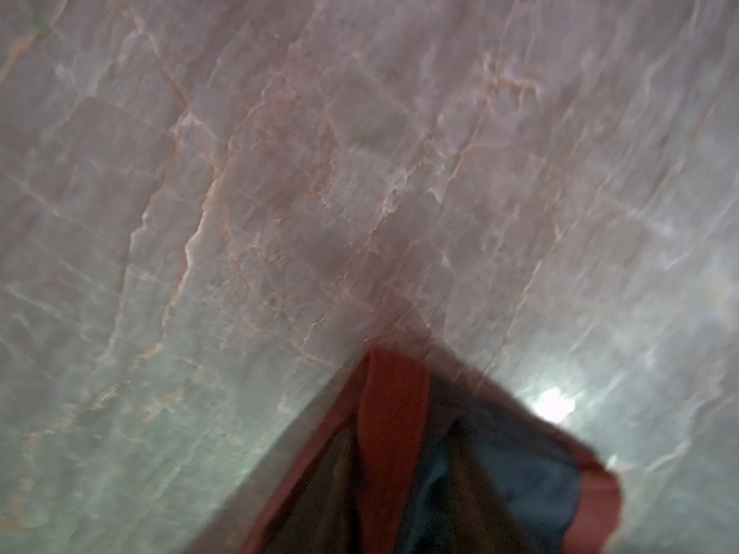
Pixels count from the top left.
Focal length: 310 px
How long is a straight line from the fingertips to the cloth at 487,487? Tell me briefly. Answer: 3.3 centimetres away.
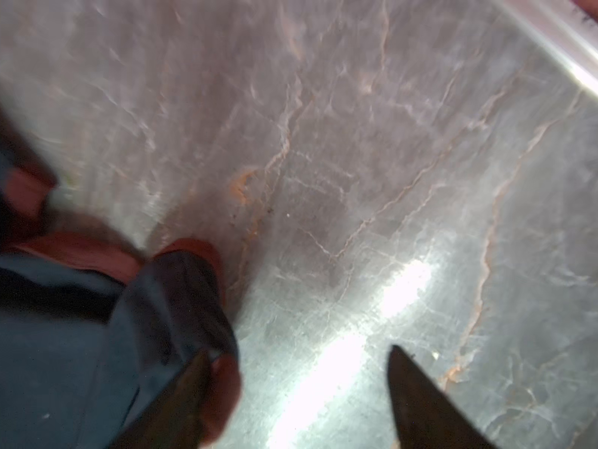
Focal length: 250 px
How long is a straight line from the fingertips to the cloth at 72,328? Tell me briefly. Answer: 12.0 centimetres away.
